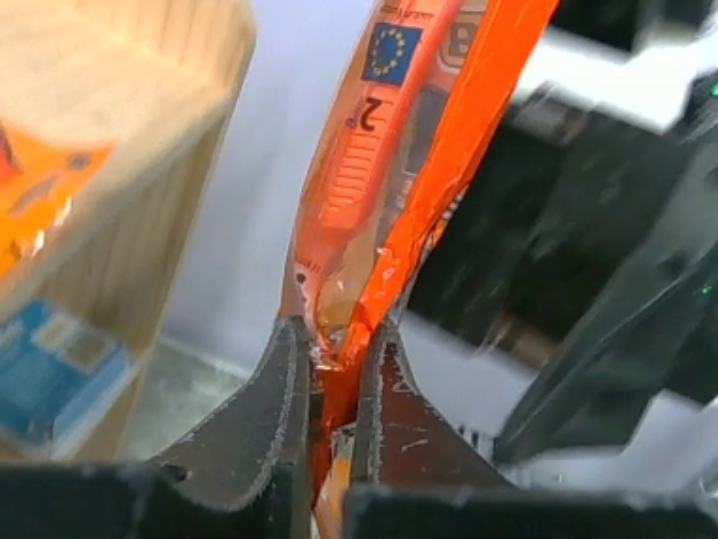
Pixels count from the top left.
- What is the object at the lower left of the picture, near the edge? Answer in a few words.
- A blue box
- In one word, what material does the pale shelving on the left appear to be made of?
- Wood
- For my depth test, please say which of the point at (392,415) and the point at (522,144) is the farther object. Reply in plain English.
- Looks like the point at (522,144).
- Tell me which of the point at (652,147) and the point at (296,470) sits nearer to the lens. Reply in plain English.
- The point at (296,470) is the nearer one.
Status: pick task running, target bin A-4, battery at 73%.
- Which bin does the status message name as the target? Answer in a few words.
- Bin A-4
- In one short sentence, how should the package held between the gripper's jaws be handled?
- Grip it gently but firmly so the thin wrapper doesn't tear or slip.
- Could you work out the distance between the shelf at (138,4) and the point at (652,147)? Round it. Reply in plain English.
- roughly 29 centimeters
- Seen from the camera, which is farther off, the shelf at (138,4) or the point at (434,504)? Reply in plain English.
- The farther one is the shelf at (138,4).
